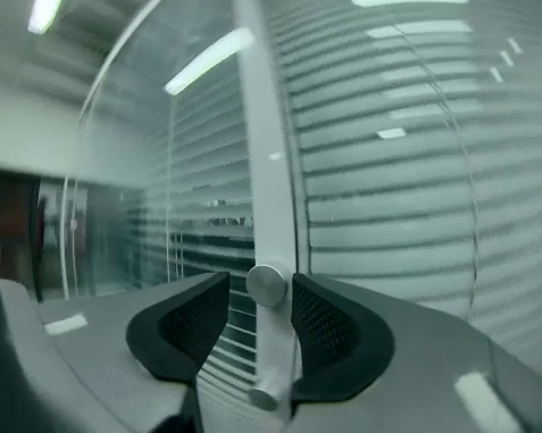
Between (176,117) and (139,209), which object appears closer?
(176,117)

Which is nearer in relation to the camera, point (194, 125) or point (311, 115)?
point (311, 115)

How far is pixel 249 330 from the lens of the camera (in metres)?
0.169

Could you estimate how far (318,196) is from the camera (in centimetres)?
14.3

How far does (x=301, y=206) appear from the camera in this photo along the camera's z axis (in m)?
0.141

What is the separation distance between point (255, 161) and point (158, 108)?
0.949ft

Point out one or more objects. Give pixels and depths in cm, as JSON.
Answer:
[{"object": "small round knob", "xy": [266, 283], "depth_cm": 11.5}]

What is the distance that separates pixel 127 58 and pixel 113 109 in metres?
0.342

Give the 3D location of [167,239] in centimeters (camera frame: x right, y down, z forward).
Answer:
(-15.1, 3.6, 22.9)

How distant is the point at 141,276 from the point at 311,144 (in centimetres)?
35.8

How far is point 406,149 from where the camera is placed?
111 mm

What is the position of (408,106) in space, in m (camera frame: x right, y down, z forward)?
(0.118, -0.089, 0.106)

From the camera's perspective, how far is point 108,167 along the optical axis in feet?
1.225

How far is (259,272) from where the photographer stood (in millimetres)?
117

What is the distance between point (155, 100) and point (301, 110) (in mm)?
327

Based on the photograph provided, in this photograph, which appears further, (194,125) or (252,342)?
(194,125)

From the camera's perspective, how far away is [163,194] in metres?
0.235

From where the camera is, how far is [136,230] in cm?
27.6
